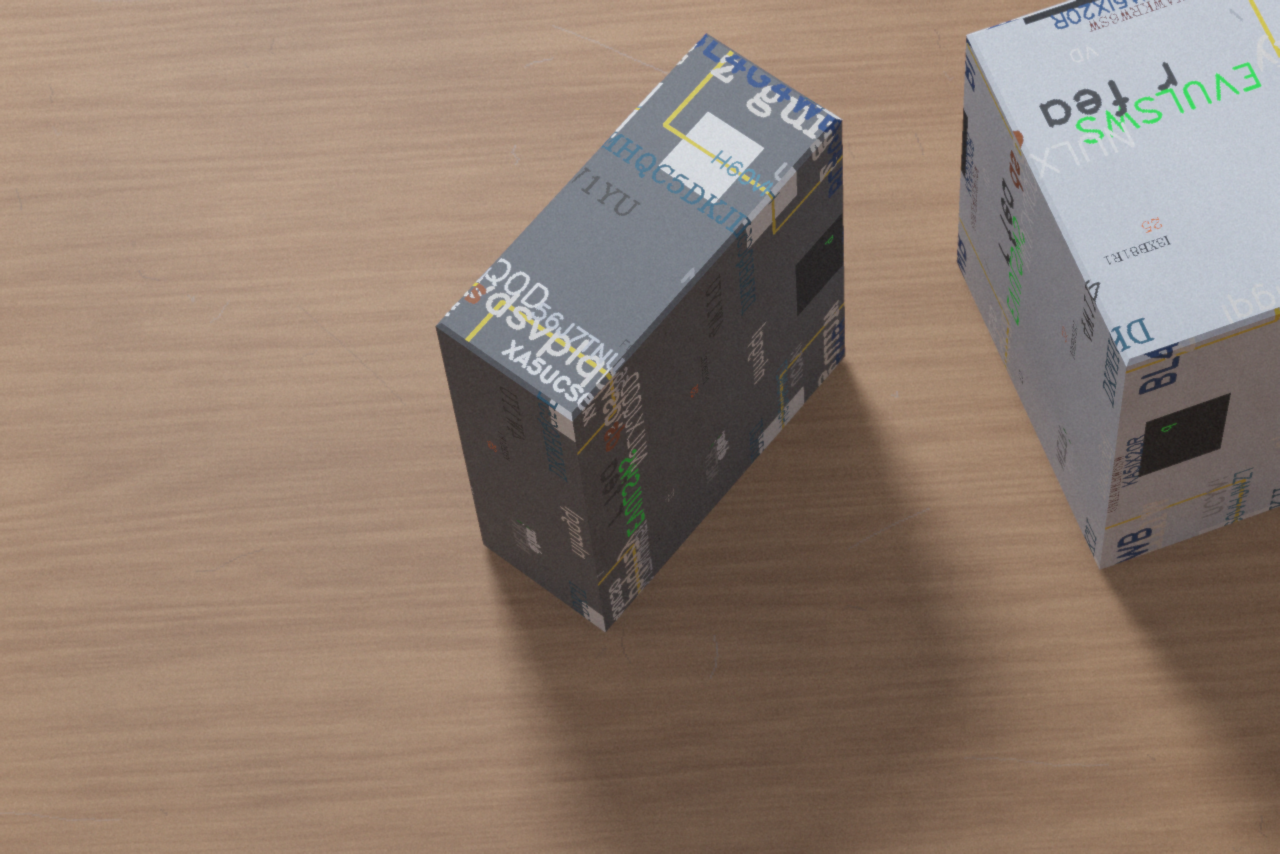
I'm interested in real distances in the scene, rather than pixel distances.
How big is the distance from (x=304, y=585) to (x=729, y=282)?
0.357ft

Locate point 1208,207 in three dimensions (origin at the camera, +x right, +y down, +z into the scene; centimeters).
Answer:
(9.3, -3.6, 59.0)

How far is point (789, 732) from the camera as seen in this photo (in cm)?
63.6

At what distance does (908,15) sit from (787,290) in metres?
0.103

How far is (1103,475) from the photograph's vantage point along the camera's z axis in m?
0.619

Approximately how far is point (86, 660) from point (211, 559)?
2.9cm

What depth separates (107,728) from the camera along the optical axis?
2.113 feet

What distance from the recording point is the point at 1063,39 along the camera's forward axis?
0.607m

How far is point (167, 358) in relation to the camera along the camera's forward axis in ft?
2.225

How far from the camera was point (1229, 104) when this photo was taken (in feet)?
1.966

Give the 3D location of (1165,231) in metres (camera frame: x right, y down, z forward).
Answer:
(0.085, -0.032, 0.589)

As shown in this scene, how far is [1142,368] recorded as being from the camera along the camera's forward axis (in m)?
0.581

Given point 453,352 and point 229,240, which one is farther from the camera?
point 229,240

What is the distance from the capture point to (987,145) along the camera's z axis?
621 mm

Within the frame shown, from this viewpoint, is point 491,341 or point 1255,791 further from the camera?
point 1255,791

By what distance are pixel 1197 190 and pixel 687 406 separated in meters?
0.093

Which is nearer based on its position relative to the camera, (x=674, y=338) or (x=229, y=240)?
(x=674, y=338)

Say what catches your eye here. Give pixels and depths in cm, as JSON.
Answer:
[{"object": "box", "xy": [651, 330], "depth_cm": 58.0}]
